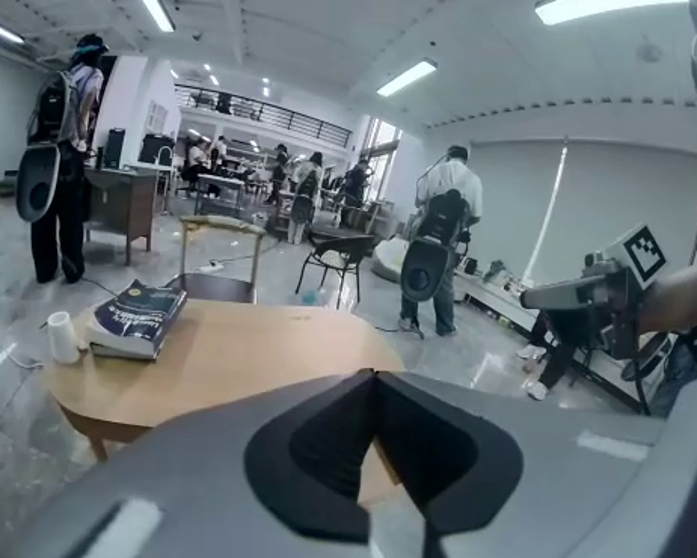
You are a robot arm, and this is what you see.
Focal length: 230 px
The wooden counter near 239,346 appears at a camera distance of 0.61 metres.
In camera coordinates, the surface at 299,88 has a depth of 3.15 metres.
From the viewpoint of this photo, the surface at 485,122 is 2.82 metres away.
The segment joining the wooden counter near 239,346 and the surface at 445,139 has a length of 4.70 metres.
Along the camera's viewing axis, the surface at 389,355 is 0.75 metres out.
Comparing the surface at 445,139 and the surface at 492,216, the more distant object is the surface at 445,139.
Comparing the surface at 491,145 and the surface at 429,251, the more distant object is the surface at 491,145.
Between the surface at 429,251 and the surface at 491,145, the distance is 2.99 metres.
